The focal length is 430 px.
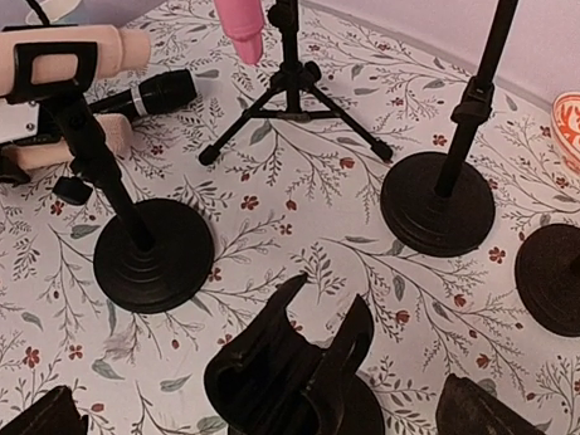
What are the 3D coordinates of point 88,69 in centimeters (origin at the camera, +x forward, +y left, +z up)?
(19.5, 10.3, 7.6)

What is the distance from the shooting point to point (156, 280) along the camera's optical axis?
13.56 inches

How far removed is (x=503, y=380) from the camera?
0.300 metres

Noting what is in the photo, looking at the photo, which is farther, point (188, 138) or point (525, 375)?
point (188, 138)

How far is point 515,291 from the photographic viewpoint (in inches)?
13.42

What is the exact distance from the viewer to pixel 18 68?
0.538ft

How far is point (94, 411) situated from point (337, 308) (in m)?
0.215

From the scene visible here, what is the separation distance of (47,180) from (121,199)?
0.682 ft

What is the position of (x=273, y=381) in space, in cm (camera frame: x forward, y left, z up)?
(12.6, 0.4, -5.0)

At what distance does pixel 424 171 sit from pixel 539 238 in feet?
0.421

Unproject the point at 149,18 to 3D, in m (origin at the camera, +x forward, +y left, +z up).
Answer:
(0.611, 0.223, 0.320)

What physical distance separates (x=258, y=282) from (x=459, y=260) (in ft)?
0.583

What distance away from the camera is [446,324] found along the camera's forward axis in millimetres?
330

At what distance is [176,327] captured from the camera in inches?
13.29

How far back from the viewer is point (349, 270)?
1.185ft

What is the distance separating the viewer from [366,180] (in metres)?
0.413

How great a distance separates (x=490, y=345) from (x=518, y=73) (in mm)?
367

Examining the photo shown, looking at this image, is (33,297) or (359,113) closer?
(33,297)

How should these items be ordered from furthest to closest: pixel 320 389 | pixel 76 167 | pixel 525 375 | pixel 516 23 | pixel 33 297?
pixel 516 23 > pixel 33 297 > pixel 525 375 > pixel 76 167 > pixel 320 389

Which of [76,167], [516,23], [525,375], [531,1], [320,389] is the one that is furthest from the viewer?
[516,23]

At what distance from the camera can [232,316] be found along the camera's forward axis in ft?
1.123

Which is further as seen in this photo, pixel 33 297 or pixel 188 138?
pixel 188 138

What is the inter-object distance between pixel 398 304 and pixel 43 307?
316mm
